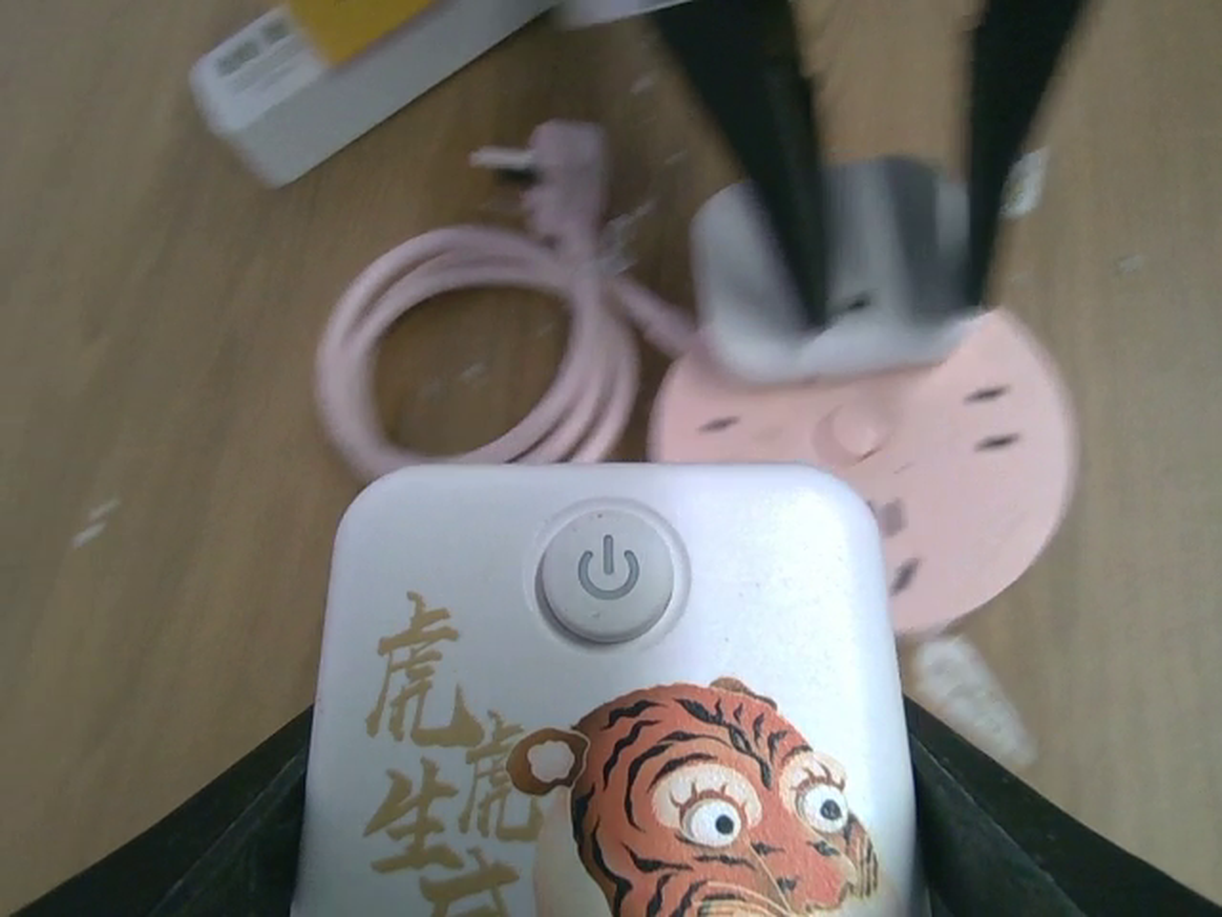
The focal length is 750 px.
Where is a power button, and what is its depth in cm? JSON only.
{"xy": [608, 564], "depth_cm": 7.0}
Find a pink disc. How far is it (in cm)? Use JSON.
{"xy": [957, 449], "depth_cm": 17.9}
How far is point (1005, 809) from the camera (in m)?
0.061
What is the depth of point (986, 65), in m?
0.127
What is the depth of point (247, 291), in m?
0.288
